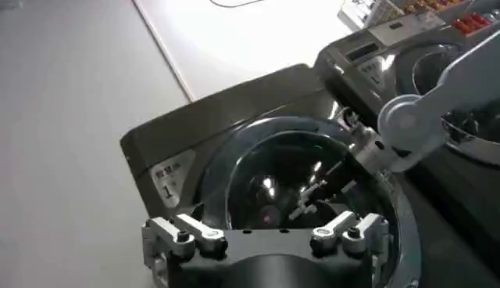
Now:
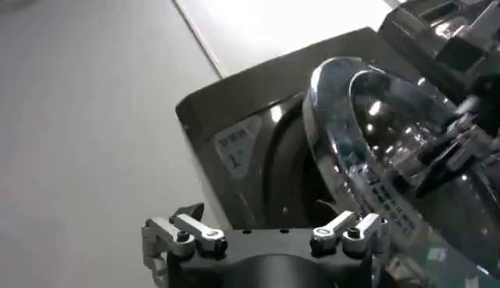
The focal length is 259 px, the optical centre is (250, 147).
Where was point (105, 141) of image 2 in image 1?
[65, 157]
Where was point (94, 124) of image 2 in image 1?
[54, 140]
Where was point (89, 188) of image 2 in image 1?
[47, 205]
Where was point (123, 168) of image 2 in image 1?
[83, 185]
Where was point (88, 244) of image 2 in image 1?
[44, 263]
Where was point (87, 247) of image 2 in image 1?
[43, 266]
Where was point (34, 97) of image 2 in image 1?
out of view
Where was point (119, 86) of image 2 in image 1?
[82, 102]
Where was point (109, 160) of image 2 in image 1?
[69, 177]
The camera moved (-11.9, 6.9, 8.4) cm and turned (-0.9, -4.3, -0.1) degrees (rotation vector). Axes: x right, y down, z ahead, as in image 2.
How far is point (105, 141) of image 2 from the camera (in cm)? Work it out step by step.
In image 1: (65, 157)
Lens distortion: small
With the camera's turn undone = (65, 157) rotated by (0.9, 4.3, 0.1) degrees = (93, 152)
Shift in x = 93 − 105 = -12 px
Pixels from centre = 93 − 250 = -157 px
Depth = (focal length × move right − pixels from centre × move ahead) / shift = (259 × (-11.9) − (-157) × 8.4) / (-12) = (-3082.1 − (-1318.8)) / (-12) = -1763.3 / (-12) = 146.9 cm
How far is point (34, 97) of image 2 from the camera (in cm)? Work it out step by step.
In image 1: out of view, so can't triangulate
Depth by eye ≈ 156.2 cm
